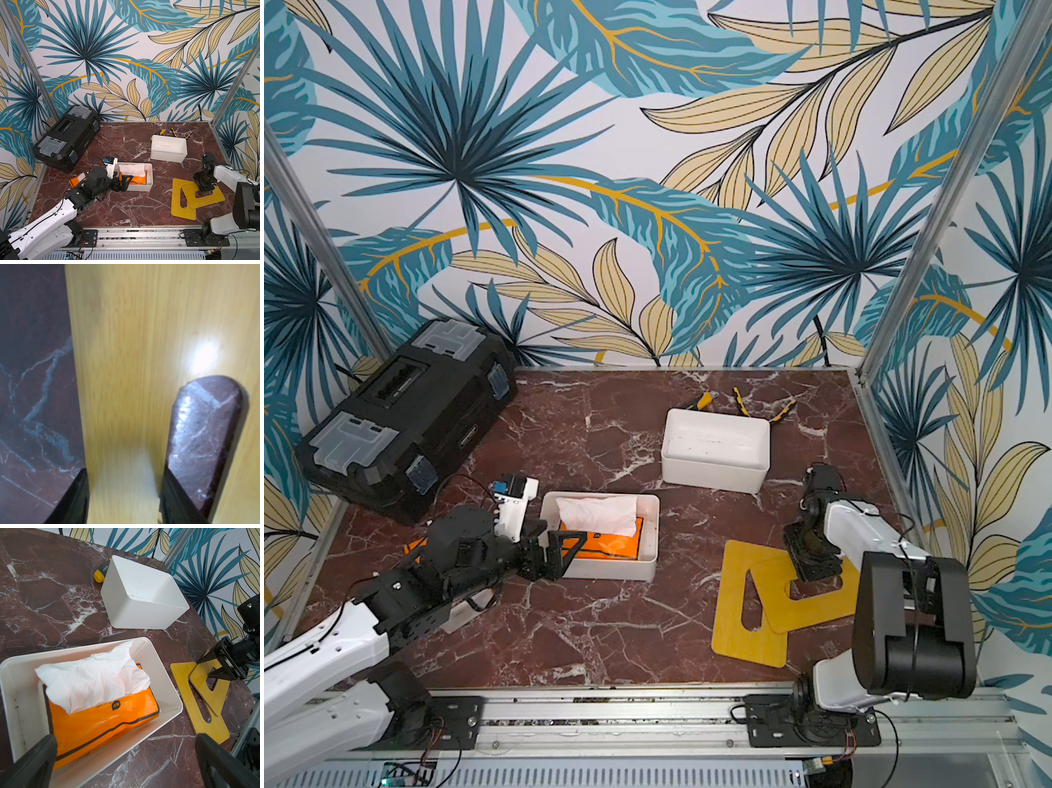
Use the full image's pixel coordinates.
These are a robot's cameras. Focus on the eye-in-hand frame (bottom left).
[request] Is the board at (209, 699) beyond where the jaws end up after a 50 centimetres advance along their pointing direction? Yes or no?
[reply] No
[request] I need the approach-axis distance from the fingertips to the tissue paper at (93, 680). (in centimeters) Round it. Don't use digits.
[reply] Eight centimetres
[request] Is the pack at (98, 725) located on the left relative to the gripper in this image? Yes or no?
[reply] Yes
[request] Horizontal alignment with the tissue paper at (93, 680) requires moving which way, left or right?
[reply] Left
[request] Which way should I jog the tool to line it up with the box at (24, 708), left or right?
[reply] Left
[request] Before grasping the board at (209, 699), should you move the gripper right? Yes or no?
[reply] Yes
[request] How far should I advance the hand so its fingertips are level with the box at (24, 708)? (in centimeters) Round it. Don't use digits.
[reply] Nine centimetres
